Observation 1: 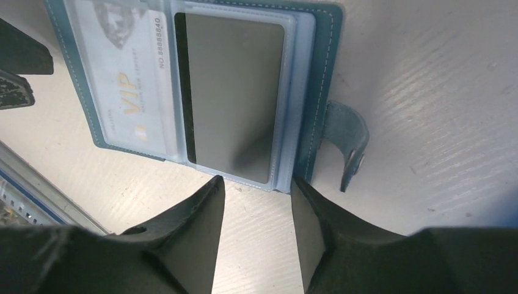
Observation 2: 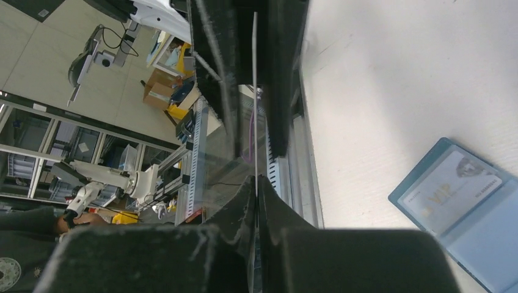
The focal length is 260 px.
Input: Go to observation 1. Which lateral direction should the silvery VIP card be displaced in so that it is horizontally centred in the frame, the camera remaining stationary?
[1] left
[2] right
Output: [2]
